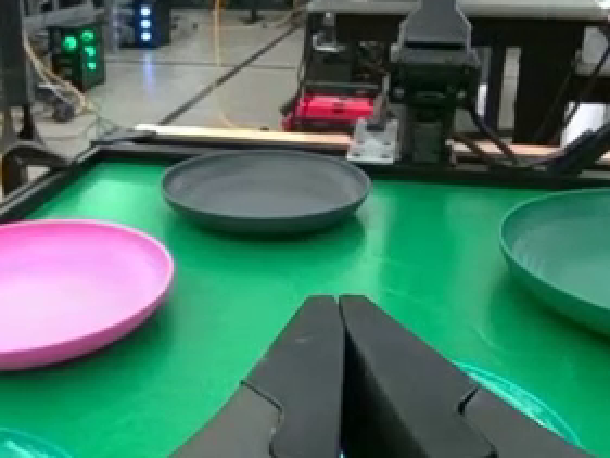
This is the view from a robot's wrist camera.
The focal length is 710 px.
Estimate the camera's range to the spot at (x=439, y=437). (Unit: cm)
6.6 cm

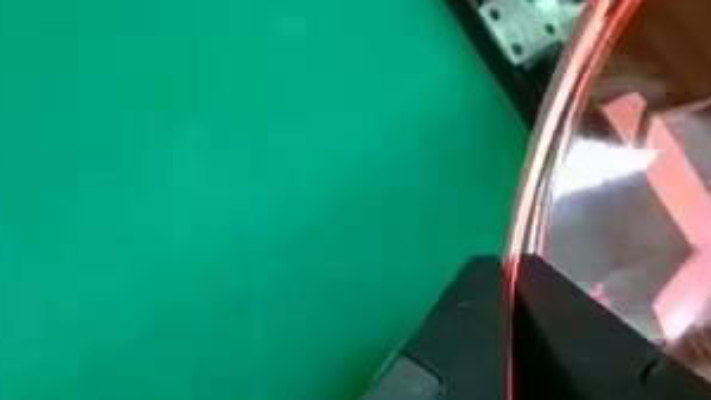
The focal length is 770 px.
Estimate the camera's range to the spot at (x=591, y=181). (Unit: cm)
13.0 cm

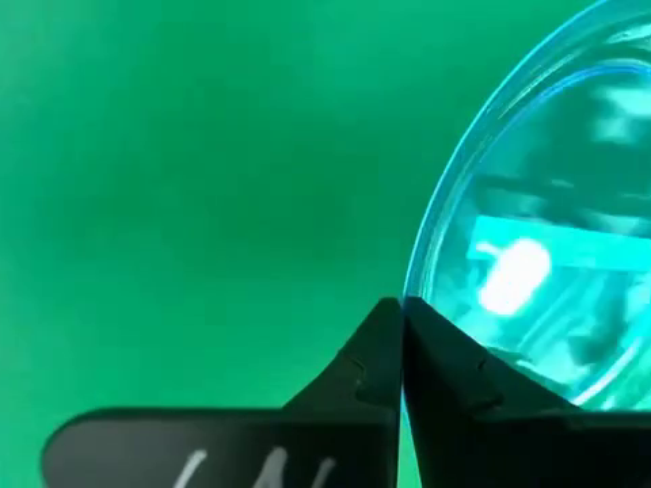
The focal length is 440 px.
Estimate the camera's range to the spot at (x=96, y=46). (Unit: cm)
8.7 cm

